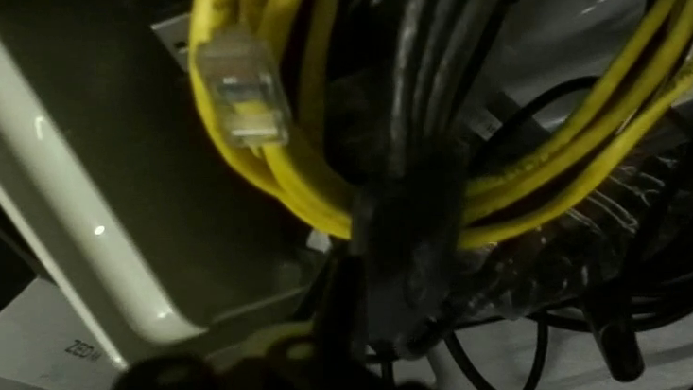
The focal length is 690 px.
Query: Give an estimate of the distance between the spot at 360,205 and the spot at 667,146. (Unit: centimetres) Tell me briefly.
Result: Best guess: 17.1 cm.
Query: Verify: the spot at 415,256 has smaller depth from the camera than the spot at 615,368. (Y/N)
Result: Y.
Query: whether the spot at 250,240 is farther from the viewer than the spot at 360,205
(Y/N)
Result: Y.
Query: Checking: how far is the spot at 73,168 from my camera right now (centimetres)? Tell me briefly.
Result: 16.9 cm from the camera.
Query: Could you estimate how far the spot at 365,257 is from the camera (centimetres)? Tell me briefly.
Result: I'd estimate 15.0 cm.
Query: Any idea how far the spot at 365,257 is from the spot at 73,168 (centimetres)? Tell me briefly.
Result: Roughly 7.1 cm.
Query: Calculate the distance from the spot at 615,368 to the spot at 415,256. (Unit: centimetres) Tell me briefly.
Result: The distance is about 16.1 cm.
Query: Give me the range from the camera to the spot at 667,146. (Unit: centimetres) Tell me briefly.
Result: Around 26.5 cm.
